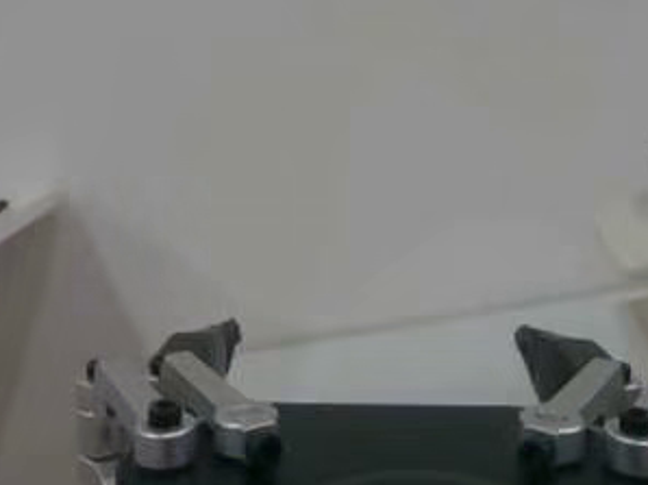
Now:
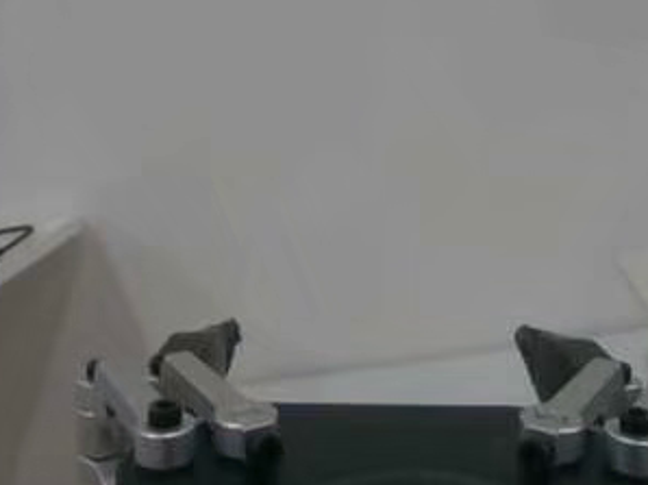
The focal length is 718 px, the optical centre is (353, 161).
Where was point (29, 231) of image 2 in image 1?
[3, 206]
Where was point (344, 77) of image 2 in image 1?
[318, 44]
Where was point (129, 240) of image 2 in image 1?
[106, 213]
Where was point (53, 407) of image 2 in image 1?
[35, 383]
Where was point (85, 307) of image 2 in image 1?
[64, 282]
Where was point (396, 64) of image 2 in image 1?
[370, 30]
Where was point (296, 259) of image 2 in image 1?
[274, 229]
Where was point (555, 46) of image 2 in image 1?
[529, 10]
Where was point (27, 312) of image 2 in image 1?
[5, 288]
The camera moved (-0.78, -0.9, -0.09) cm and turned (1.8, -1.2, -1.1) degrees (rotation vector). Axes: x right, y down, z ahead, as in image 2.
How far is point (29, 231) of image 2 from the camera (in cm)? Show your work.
Same point in image 1: (3, 206)
Lens distortion: small
Corrected for the turn = (3, 206) rotated by (-1.8, 1.2, 1.1) degrees = (20, 222)
Disparity in x = 20 - 29 = -9 px, too small to triangulate
Estimated depth ≈ 66.8 cm
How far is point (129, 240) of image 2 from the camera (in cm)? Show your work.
Same point in image 1: (106, 213)
Lens distortion: small
Corrected for the turn = (106, 213) rotated by (-1.8, 1.2, 1.1) degrees = (121, 231)
Disparity in y = 231 - 240 = -9 px, too small to triangulate
Estimated depth ≈ 73.1 cm
